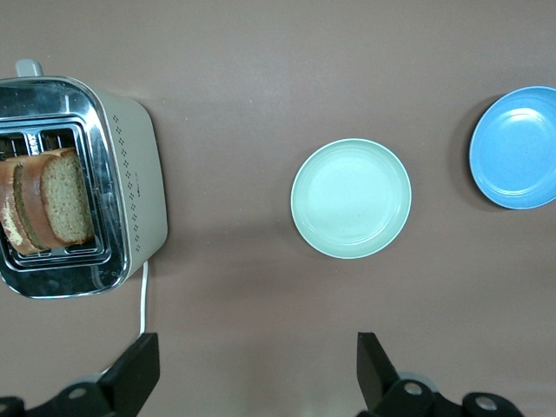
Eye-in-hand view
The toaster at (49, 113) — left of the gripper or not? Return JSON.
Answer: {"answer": true}
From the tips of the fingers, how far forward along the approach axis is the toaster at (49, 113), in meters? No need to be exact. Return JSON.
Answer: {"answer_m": 0.20}
